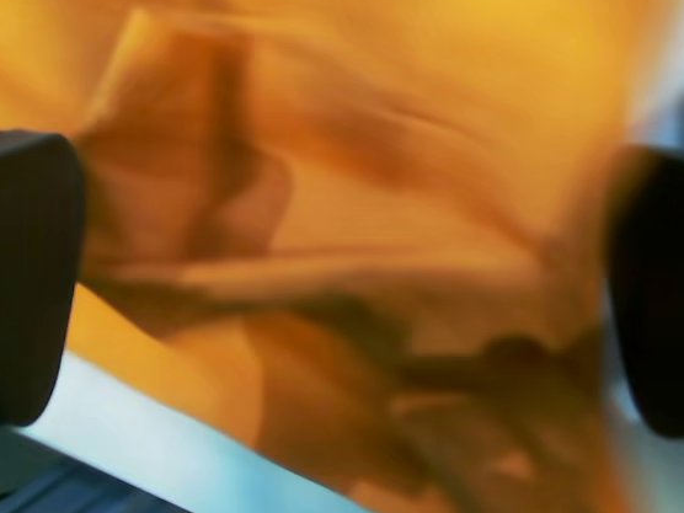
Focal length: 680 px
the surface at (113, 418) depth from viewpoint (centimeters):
23.0
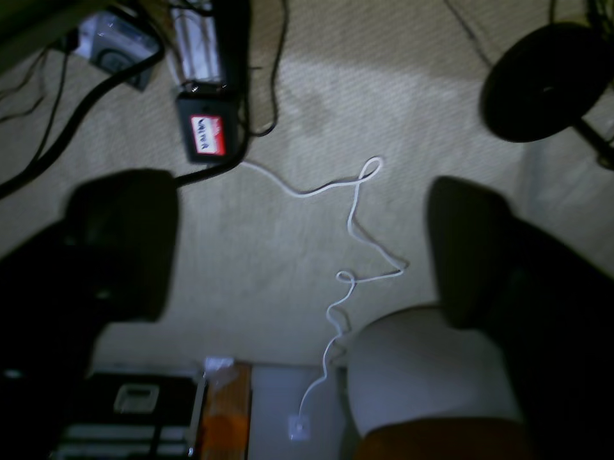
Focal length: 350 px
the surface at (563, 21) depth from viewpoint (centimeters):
50.6
